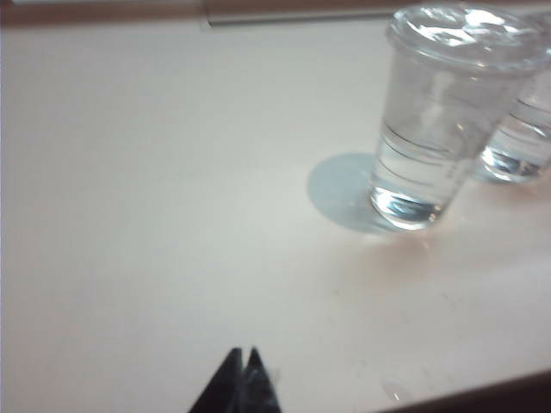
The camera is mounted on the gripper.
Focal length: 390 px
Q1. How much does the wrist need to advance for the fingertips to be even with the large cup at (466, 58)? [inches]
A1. About 6.4 inches.

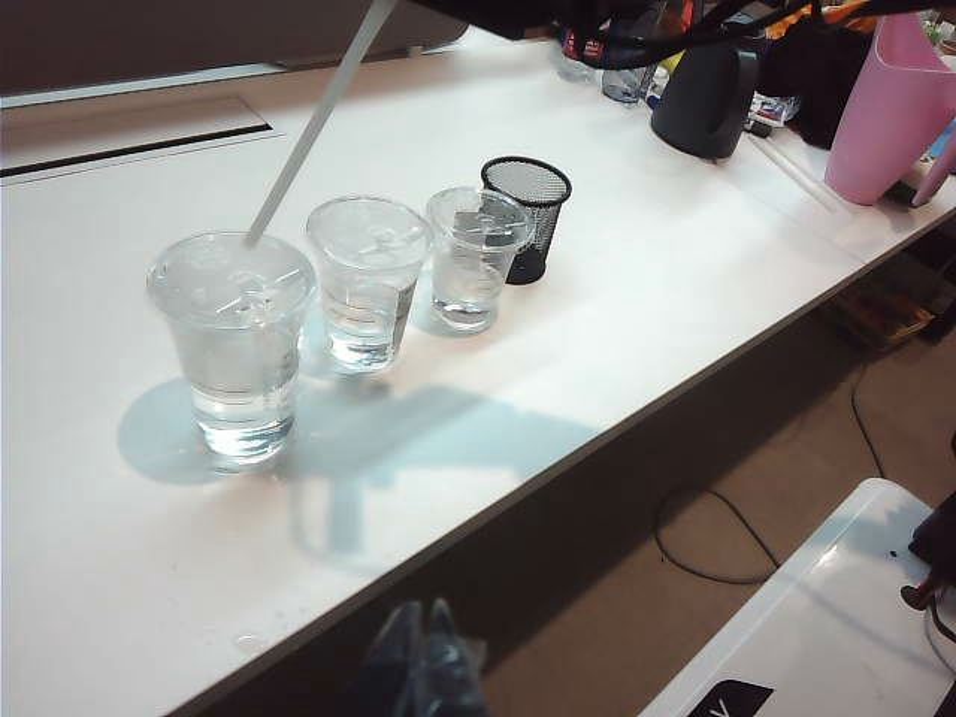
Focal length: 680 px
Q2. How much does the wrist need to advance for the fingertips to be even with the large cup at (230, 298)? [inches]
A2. About 12.1 inches.

